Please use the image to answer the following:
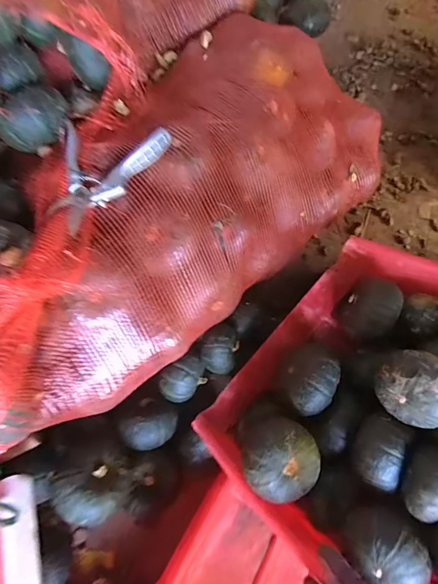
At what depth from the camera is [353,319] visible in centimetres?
55.9

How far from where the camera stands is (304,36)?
62.4 cm

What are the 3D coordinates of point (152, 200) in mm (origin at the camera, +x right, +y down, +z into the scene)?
(-90, -123, 488)

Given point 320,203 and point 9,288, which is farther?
point 320,203

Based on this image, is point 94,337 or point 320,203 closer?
point 94,337

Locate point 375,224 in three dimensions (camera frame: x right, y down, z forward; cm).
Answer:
(31.9, -13.7, 73.9)

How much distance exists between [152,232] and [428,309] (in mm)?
407

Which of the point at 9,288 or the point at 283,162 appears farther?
the point at 283,162

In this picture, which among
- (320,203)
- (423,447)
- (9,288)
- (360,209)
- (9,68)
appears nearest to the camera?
(9,288)

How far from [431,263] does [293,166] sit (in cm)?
25.5

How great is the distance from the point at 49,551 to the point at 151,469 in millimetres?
198

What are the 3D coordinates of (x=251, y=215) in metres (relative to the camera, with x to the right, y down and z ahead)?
(0.048, -0.114, 0.539)

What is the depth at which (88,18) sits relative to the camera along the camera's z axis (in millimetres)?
468

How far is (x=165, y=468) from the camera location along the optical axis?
57.9 centimetres

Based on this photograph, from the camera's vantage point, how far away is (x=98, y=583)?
0.547 metres

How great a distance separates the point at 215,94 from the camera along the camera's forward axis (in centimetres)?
56.0

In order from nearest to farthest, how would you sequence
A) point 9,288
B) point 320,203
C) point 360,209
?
point 9,288 → point 320,203 → point 360,209

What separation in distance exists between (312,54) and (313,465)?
0.651 m

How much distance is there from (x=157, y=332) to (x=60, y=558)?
39.9 centimetres

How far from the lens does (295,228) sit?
0.594m

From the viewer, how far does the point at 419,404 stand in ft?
1.402

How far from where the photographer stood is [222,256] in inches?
20.52

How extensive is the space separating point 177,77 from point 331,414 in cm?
58.4
